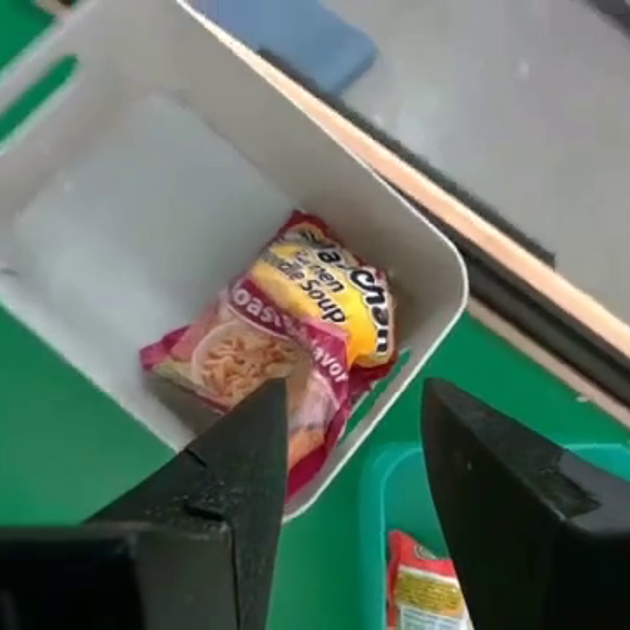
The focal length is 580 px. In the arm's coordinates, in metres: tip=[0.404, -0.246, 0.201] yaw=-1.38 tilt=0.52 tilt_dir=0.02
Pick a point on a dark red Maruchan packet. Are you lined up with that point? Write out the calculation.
Dark red Maruchan packet: pixel (280, 342)
Spot straight below the gripper: (320, 406)
Offset right in the image ≈ -0.013 m
Offset up in the image ≈ 0.026 m
Image right, in the arm's axes = (cos(yaw), sin(yaw)) = (cos(-1.38), sin(-1.38)) = (0.190, -0.982)
Image up, in the arm's axes = (-sin(yaw), cos(yaw)) = (0.982, 0.190)
Move = offset right × image right + offset up × image up = -0.013 × (0.190, -0.982) + 0.026 × (0.982, 0.190) = (0.023, 0.018) m
Goal = tip + move = (0.404, -0.246) + (0.023, 0.018) = (0.427, -0.228) m
Length of the move = √(0.023² + 0.018²) = 0.029 m
Lined up (within 0.02 m)? 0.029 ≥ 0.02, so no
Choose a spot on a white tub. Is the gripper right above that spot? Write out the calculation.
White tub: pixel (72, 193)
Spot straight below the gripper: (320, 406)
Offset right in the image ≈ -0.117 m
Offset up in the image ≈ 0.105 m
Image right, in the arm's axes = (cos(yaw), sin(yaw)) = (cos(-1.38), sin(-1.38)) = (0.190, -0.982)
Image up, in the arm's axes = (-sin(yaw), cos(yaw)) = (0.982, 0.190)
Move = offset right × image right + offset up × image up = -0.117 × (0.190, -0.982) + 0.105 × (0.982, 0.190) = (0.081, 0.135) m
Goal = tip + move = (0.404, -0.246) + (0.081, 0.135) = (0.485, -0.111) m
Length of the move = √(0.081² + 0.135²) = 0.157 m
Lined up (within 0.02 m)? 0.157 ≥ 0.02, so no
